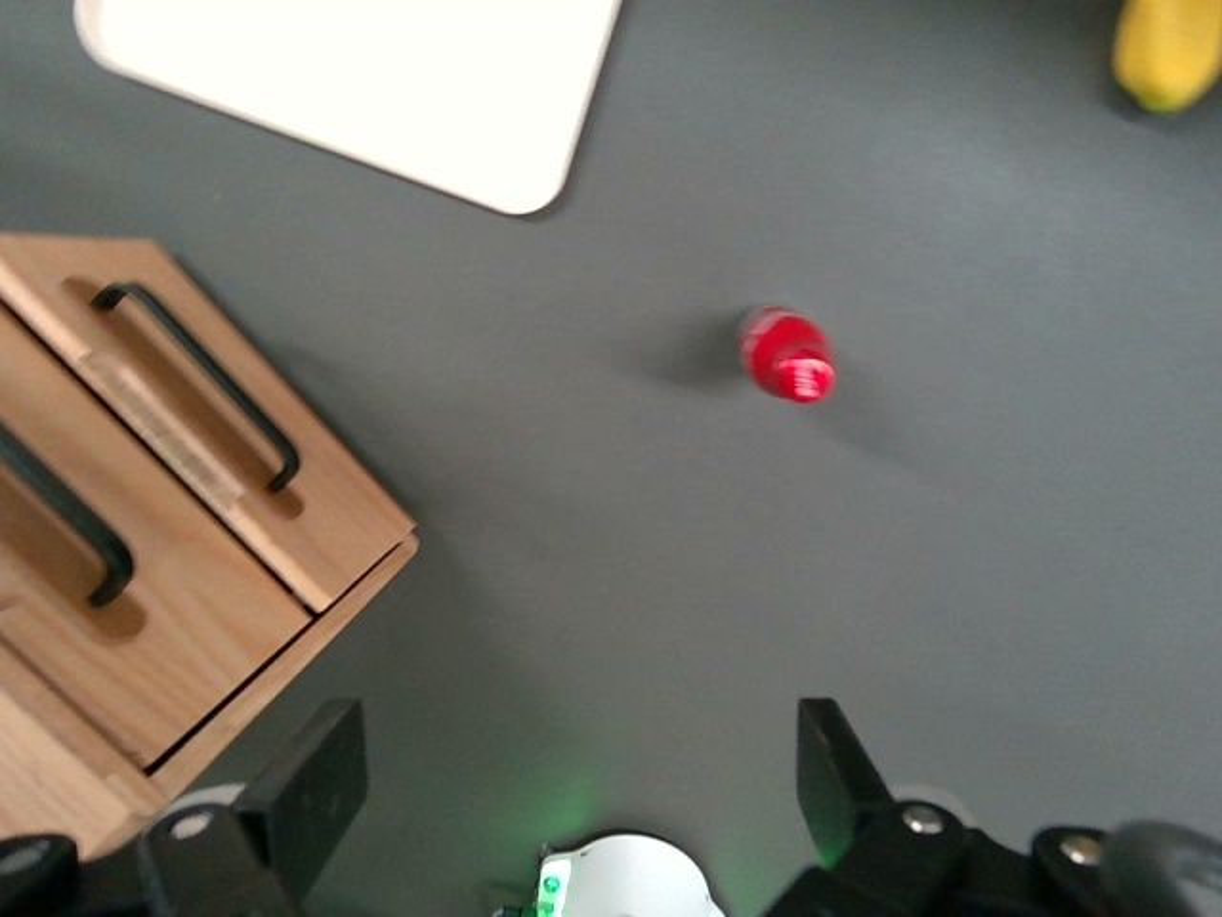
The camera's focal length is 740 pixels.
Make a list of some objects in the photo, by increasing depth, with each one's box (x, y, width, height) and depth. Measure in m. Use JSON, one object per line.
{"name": "red bottle", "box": [739, 306, 97, 97], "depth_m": 0.403}
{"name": "wooden drawer cabinet", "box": [0, 235, 414, 617], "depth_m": 0.436}
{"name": "white tray", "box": [74, 0, 547, 214], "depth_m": 0.540}

